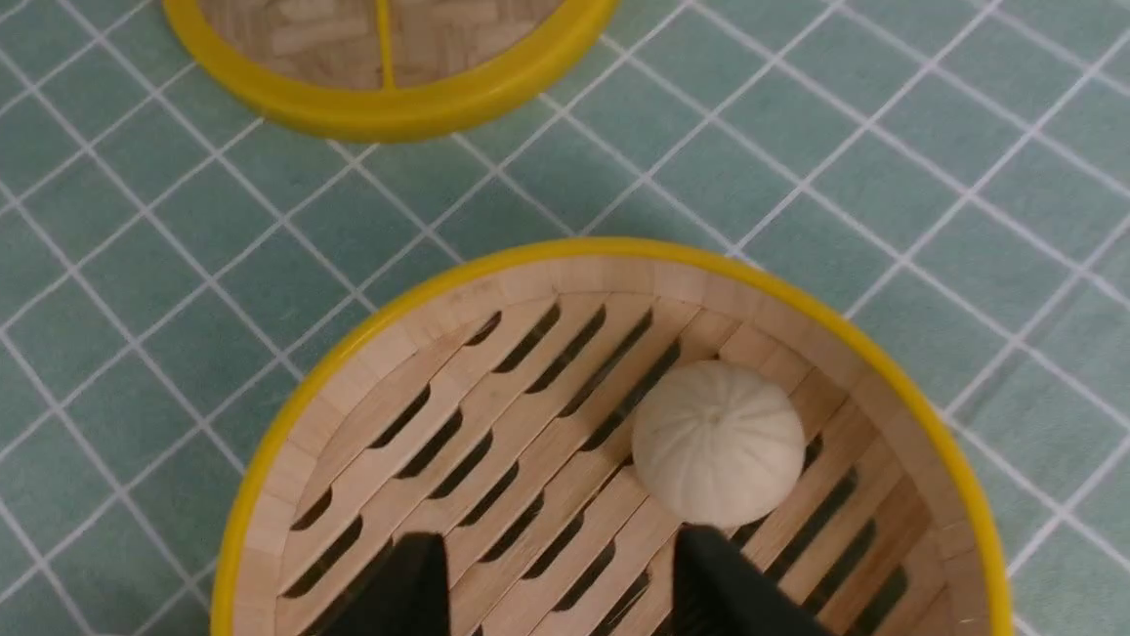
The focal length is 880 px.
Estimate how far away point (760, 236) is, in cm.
35.3
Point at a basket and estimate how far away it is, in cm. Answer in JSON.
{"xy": [450, 432], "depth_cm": 31.3}
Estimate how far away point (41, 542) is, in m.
0.344
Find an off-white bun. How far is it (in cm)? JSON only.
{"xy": [720, 432], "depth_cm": 26.2}
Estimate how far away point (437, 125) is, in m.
0.379
